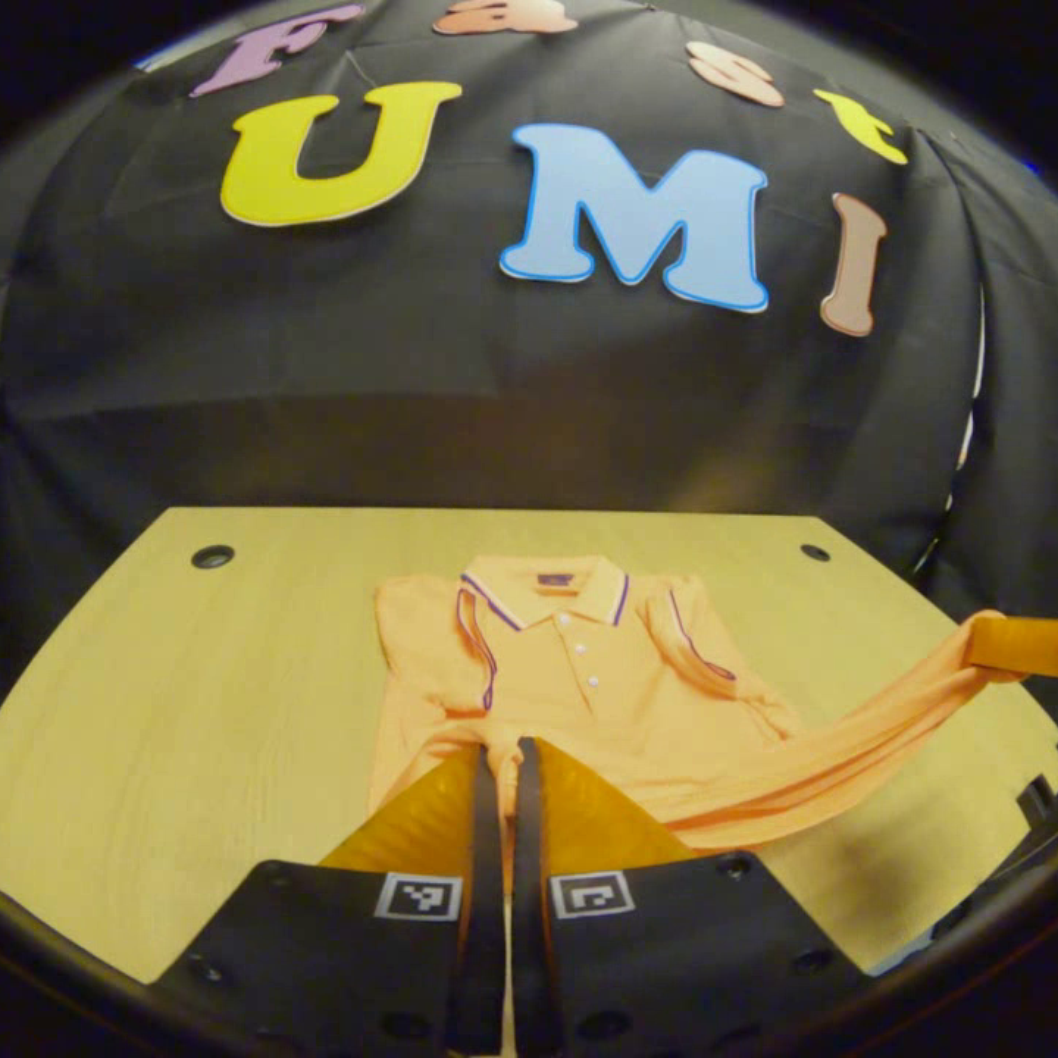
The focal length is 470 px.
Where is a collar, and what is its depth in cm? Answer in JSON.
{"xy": [534, 589], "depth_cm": 47.4}
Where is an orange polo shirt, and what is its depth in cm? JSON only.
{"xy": [566, 651], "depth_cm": 39.9}
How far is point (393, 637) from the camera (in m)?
0.39
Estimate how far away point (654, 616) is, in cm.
42.9
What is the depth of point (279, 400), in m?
0.55
